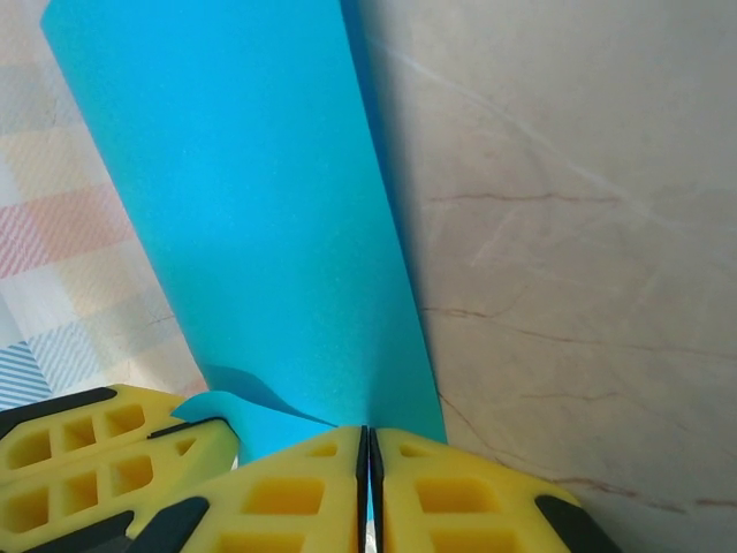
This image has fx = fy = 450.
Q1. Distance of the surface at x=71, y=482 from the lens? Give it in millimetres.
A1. The camera is separated from the surface at x=71, y=482 by 118 millimetres.

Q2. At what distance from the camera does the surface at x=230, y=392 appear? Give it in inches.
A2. From the lens, the surface at x=230, y=392 is about 5.3 inches away.

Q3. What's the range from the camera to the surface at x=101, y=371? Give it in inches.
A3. Along the camera's viewing axis, the surface at x=101, y=371 is 11.2 inches out.

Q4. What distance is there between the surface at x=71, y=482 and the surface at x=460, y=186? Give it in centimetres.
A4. The segment joining the surface at x=71, y=482 and the surface at x=460, y=186 has a length of 12.6 centimetres.

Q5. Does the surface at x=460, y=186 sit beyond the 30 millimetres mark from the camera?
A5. Yes.

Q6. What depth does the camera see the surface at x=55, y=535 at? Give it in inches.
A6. Measured from the camera, the surface at x=55, y=535 is 4.2 inches away.

